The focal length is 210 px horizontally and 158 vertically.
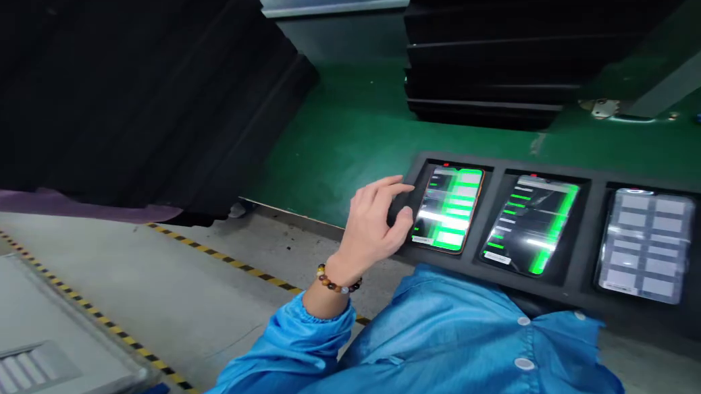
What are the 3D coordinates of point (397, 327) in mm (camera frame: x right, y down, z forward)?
(84, 321, 352)

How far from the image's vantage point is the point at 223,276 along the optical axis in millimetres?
1588

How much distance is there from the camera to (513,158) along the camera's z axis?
11.07 inches

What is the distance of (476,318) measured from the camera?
0.294 m

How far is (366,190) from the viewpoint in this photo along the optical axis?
27.8 centimetres

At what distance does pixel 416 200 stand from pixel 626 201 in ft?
0.865

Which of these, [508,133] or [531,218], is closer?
[531,218]

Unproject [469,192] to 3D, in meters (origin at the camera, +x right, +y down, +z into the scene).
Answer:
(0.170, -0.009, 0.276)

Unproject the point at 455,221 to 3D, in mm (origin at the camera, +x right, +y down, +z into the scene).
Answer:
(145, 45, 268)

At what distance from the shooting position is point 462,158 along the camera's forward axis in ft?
1.009

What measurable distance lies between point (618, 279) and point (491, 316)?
20.1 centimetres

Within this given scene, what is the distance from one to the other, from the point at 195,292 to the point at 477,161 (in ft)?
6.990

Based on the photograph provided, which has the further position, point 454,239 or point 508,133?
point 508,133

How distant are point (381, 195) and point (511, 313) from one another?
35.5 cm

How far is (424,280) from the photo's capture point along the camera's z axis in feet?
1.397

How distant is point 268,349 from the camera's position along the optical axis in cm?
27.6

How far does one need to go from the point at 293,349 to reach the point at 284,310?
0.062 meters

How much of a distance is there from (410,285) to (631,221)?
39.7cm

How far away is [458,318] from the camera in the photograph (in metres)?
0.304

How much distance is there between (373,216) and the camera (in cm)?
25.0
